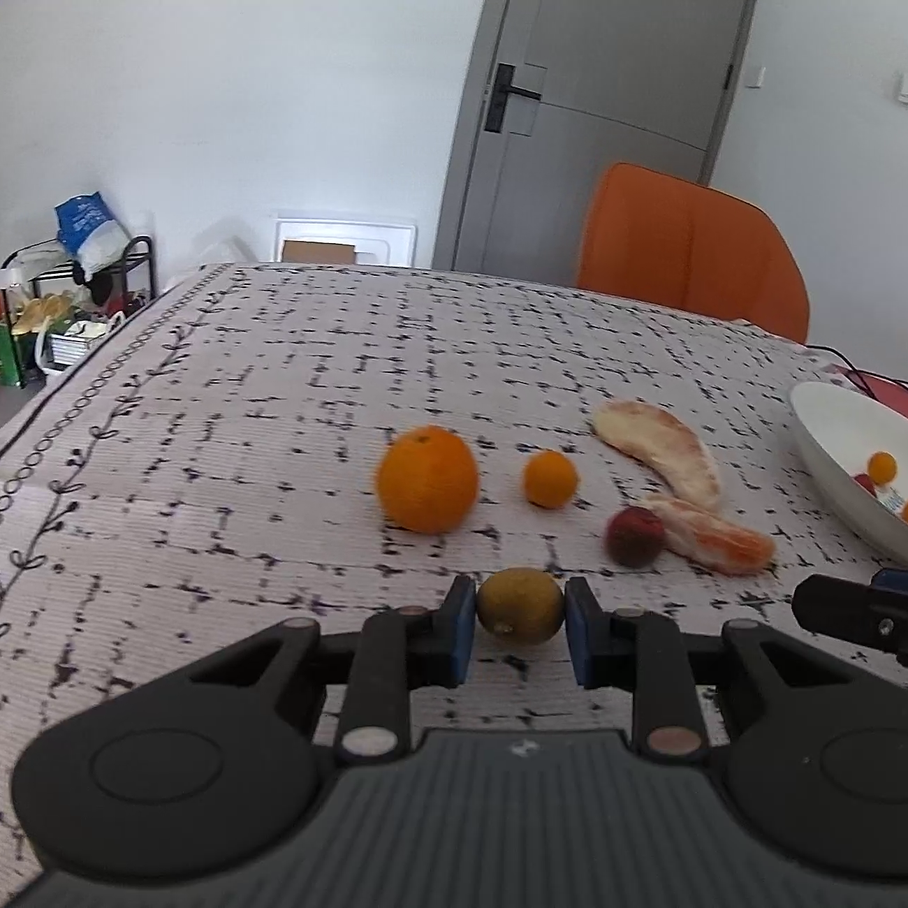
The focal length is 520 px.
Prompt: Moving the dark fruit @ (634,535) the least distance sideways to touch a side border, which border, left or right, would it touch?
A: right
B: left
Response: A

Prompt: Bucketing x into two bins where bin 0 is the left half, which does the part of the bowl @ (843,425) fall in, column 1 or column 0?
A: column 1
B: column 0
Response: A

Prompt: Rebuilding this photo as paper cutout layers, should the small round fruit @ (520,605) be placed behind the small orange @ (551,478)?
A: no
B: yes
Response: A

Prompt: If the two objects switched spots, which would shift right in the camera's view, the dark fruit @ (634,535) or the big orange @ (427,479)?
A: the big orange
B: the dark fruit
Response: A

